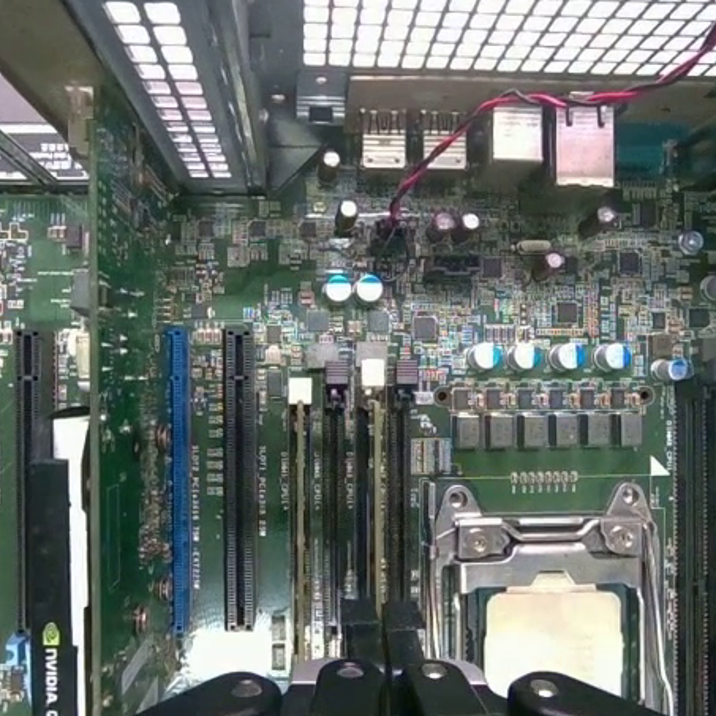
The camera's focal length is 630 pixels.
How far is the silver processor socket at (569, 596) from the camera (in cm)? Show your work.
Physical span ~ 7.4 cm
Edge pixels: (426, 595), (661, 597)
Span in pixels = sqrt((661 - 426)**2 + (597 - 595)**2) = 235 px
Distance from the camera = focal length * physical span / span in pixels = 630 * 7.4 / 235 = 19.8 cm
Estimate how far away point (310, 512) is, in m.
0.193
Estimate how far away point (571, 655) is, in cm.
19.2
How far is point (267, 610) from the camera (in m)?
0.194
